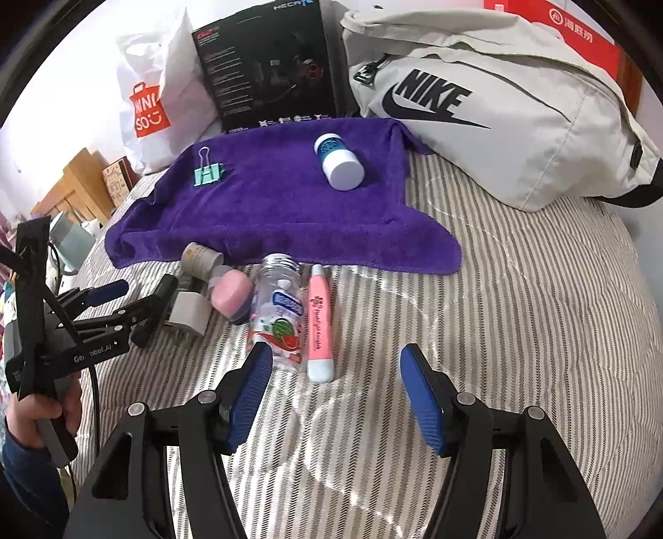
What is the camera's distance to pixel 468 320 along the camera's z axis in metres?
0.164

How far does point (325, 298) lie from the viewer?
6.99 inches

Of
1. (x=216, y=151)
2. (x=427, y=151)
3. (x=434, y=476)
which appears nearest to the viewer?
(x=434, y=476)

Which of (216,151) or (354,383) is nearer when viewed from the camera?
(354,383)

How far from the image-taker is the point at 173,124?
302mm

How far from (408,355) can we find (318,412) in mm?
80

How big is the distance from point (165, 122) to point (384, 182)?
14.69 inches

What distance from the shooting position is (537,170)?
6.41 inches

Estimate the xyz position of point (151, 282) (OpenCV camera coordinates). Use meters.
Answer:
(-0.206, 0.001, 0.229)

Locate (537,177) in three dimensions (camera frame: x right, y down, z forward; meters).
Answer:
(0.188, -0.098, 0.168)

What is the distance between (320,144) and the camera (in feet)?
0.834

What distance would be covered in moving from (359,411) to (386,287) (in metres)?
0.092

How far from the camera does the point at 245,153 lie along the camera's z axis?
32.3 cm

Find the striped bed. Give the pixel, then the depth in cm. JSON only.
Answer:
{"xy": [518, 290], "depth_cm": 16.9}

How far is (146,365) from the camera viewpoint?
0.175 m

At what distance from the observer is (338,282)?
0.646ft

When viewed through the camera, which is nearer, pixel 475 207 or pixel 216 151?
pixel 475 207

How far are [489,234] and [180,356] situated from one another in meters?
0.294
